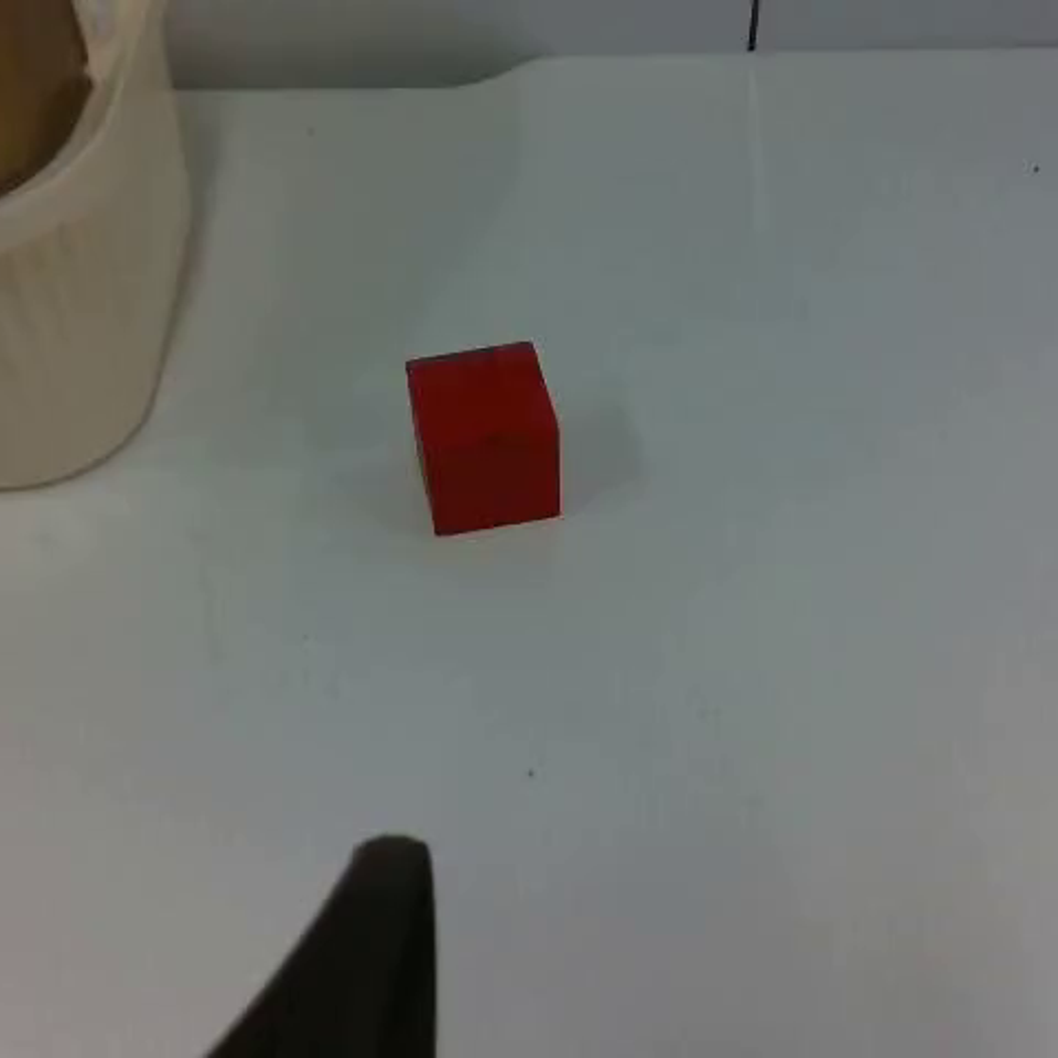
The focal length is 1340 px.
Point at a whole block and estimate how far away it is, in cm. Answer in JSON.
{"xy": [483, 437], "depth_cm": 47.1}
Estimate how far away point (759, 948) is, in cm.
39.4
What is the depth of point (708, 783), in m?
0.431
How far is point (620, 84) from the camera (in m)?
0.707
